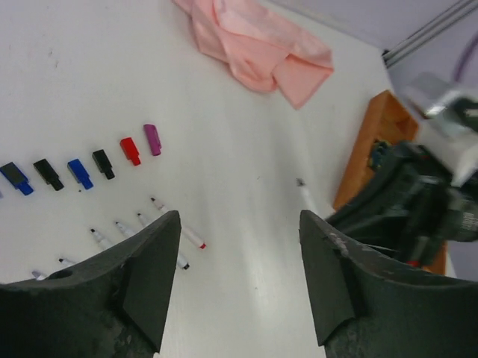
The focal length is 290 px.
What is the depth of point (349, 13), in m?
0.68
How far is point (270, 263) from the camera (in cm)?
40.8
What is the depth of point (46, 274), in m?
0.27
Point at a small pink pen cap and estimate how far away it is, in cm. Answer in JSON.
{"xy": [150, 128], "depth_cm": 36.5}
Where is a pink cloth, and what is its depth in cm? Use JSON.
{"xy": [271, 54], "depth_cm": 50.4}
